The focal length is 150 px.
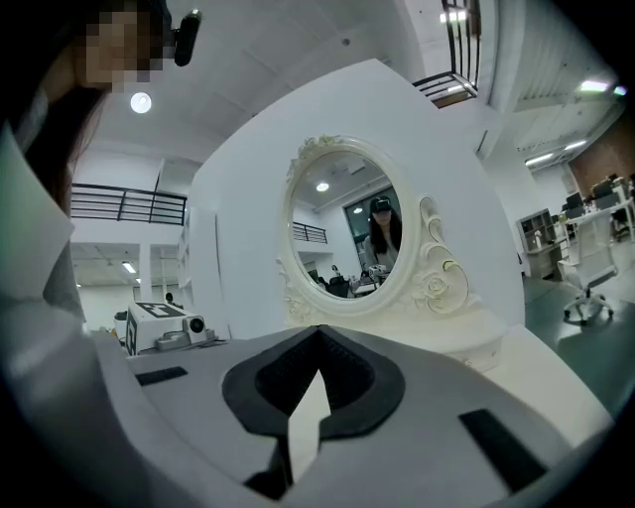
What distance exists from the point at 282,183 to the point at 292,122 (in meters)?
0.381

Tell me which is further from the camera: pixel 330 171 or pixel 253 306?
pixel 253 306

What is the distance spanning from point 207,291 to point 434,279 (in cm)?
145.6

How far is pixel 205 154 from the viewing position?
389.8 centimetres

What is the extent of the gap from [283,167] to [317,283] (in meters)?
0.599

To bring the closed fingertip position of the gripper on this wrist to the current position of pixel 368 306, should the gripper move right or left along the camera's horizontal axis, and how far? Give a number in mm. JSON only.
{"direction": "right", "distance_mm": 153}

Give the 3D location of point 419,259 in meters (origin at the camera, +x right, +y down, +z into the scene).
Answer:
(0.260, 0.017, 0.351)

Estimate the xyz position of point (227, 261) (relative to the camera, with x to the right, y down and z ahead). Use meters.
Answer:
(-0.700, 0.063, 1.035)

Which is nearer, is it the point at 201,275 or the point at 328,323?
the point at 328,323

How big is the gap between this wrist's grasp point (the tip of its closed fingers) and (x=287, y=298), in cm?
55.7

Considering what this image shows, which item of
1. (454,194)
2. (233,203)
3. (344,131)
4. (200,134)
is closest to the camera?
(454,194)

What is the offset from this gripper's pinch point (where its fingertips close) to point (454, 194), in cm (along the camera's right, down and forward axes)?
(36.8, -20.9, 19.9)

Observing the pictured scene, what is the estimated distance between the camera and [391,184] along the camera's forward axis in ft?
1.362

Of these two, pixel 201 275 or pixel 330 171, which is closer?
pixel 330 171

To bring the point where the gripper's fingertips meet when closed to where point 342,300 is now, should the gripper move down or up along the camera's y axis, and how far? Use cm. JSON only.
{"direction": "down", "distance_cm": 10.8}

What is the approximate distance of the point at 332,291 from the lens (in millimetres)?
562

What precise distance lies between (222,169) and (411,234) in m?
1.737

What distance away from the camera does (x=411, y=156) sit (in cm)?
36.0

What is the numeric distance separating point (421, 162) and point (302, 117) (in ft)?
2.153

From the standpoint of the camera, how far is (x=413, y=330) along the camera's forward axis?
0.349 meters

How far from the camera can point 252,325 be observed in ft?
2.746

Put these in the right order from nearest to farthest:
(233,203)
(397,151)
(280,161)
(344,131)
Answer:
(397,151) < (344,131) < (280,161) < (233,203)

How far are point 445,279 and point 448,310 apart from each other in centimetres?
8.2

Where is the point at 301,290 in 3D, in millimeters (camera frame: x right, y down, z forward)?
(-75, 148, 583)

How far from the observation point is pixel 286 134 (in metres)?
0.697

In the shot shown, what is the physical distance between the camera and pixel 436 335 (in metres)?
0.302

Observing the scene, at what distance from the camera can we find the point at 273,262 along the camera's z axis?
2.391 feet
